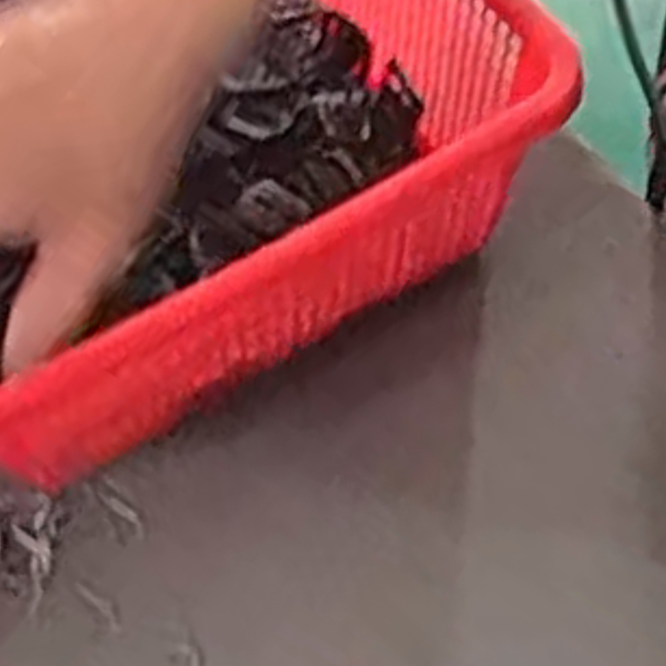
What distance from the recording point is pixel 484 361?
56.2cm

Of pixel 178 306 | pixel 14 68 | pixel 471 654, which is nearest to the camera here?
pixel 14 68

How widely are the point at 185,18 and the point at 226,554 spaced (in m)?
0.215

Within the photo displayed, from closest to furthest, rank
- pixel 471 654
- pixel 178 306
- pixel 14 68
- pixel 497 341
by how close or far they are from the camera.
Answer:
pixel 14 68, pixel 178 306, pixel 471 654, pixel 497 341

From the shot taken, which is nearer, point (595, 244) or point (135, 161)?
point (135, 161)

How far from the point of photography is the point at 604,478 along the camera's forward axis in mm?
542

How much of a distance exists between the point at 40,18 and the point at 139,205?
0.059 meters

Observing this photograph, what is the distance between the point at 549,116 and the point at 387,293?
0.112m

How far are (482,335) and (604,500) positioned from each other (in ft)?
0.279

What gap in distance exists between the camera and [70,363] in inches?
17.30

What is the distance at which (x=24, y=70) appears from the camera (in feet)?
1.270

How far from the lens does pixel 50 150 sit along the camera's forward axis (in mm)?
389

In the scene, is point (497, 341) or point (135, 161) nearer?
point (135, 161)

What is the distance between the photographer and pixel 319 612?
0.513 m

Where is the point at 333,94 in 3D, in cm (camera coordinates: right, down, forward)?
(0.0, -10.7, 61.8)

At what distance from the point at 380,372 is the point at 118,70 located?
0.210 metres

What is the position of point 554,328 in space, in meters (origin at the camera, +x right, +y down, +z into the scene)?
(0.093, -0.002, 0.577)

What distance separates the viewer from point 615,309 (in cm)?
57.7

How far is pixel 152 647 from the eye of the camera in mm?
505

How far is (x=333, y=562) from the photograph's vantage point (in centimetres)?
52.5

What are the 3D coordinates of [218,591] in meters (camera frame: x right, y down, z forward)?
(-0.043, 0.097, 0.515)

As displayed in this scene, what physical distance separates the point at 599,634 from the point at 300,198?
0.218 m
